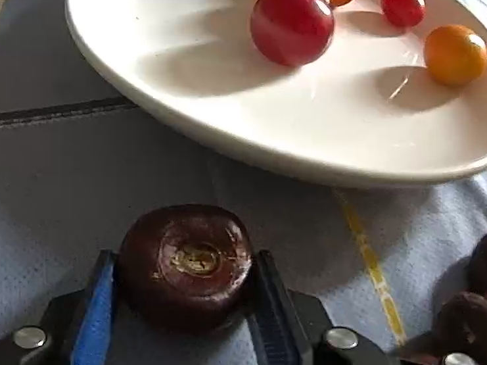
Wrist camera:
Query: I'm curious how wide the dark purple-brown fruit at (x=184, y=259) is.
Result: roughly 3.7 cm
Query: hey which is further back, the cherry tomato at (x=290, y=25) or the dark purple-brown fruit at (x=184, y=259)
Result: I think the cherry tomato.
